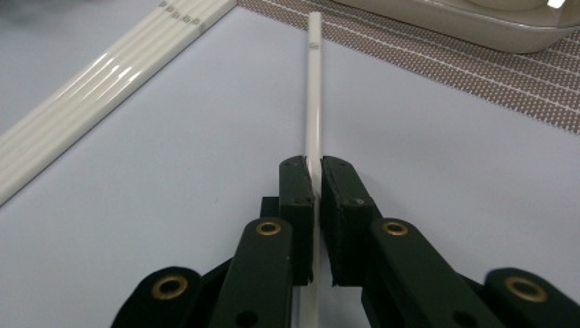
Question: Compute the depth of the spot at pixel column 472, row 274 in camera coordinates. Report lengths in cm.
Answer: 9.9 cm

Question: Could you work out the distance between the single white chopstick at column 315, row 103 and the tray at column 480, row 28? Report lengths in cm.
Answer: 8.9 cm

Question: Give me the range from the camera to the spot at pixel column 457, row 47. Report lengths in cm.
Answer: 15.5 cm

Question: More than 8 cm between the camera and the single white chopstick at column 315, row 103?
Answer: Yes

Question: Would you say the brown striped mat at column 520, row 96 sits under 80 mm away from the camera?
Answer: No

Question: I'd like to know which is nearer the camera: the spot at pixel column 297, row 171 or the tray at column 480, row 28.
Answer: The spot at pixel column 297, row 171

